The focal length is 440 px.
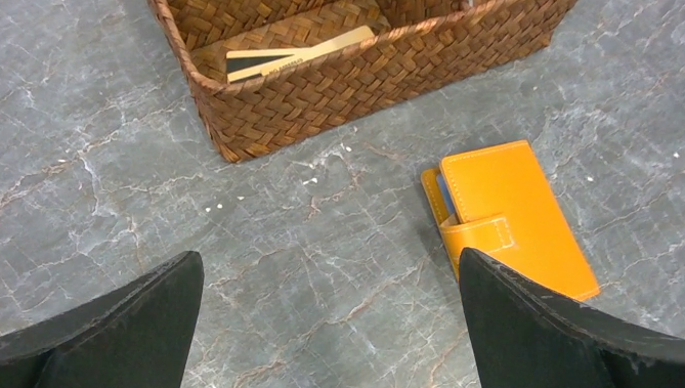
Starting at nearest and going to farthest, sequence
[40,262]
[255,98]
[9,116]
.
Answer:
[255,98]
[40,262]
[9,116]

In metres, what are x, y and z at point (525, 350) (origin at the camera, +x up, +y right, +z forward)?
(-0.034, 0.039, 0.095)

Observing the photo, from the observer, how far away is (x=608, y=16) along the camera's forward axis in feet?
1.160

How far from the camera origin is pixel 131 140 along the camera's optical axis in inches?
10.94

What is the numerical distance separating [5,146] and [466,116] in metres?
0.297

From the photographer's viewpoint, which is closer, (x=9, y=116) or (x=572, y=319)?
(x=572, y=319)

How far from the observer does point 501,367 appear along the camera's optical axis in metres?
0.110

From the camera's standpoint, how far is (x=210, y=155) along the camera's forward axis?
28.0 cm

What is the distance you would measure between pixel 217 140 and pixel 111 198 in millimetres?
74

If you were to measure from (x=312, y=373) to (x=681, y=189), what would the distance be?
278mm

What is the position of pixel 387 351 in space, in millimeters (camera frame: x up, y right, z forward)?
(-90, 26, 250)

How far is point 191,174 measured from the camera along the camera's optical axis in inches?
10.80

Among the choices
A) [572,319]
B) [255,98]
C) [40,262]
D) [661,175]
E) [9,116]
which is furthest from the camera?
[661,175]

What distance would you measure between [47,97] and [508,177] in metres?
0.295

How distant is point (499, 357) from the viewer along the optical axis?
11.1 cm

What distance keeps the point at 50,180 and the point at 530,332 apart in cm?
27.9

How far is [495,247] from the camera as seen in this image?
0.815 ft

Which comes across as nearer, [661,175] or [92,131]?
[92,131]

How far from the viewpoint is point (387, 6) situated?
32.0 cm

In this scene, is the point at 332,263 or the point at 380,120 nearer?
the point at 332,263

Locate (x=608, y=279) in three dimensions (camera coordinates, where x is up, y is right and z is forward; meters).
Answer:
(-0.054, 0.168, 0.278)

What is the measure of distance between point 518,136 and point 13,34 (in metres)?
0.350

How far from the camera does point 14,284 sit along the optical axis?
0.242 m
